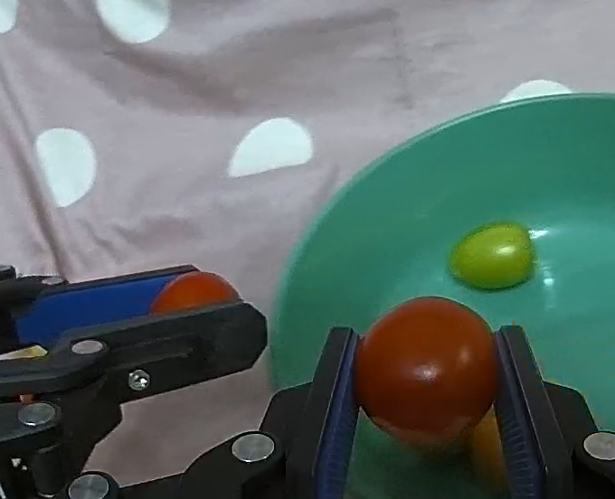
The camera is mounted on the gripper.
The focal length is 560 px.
Please report the distance between the lens and the spot at (61, 480). (Unit: centimeters) Leave out the unit. -> 8.2
Please report the distance between the lens and the spot at (316, 352). (Unit: centimeters) Leave out the unit. -> 22.2
Please report the distance between the lens and the spot at (326, 447). (Unit: centimeters) Leave out the unit. -> 8.7
